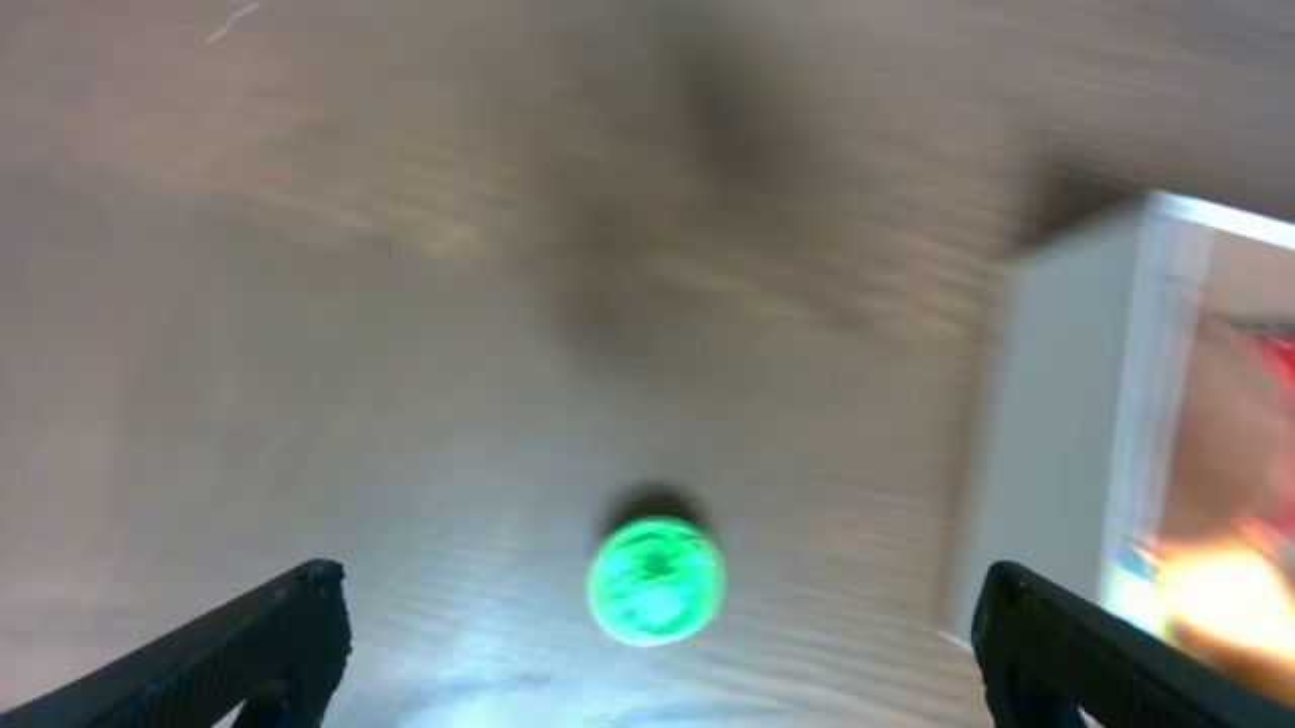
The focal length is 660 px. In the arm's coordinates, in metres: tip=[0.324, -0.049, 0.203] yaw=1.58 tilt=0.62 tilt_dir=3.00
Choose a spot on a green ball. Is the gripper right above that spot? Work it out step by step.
Green ball: at (654, 587)
Going straight down, the gripper lands at: (598, 506)
Error right in the picture ~ 0.024 m
Error up in the picture ~ -0.032 m
Picture right, in the arm's axes = (cos(yaw), sin(yaw)) = (cos(1.58), sin(1.58)) = (-0.009, 1.000)
Picture up, in the arm's axes = (-sin(yaw), cos(yaw)) = (-1.000, -0.009)
Move = error right * picture right + error up * picture up = 0.024 * (-0.009, 1.000) + (-0.032) * (-1.000, -0.009) = (0.032, 0.024) m
New position = tip + move = (0.324, -0.049) + (0.032, 0.024) = (0.356, -0.025) m
Distance to move = sqrt(0.032**2 + 0.024**2) = 0.040 m
Lined up (within 0.02 m)? 0.040 >= 0.02, so no
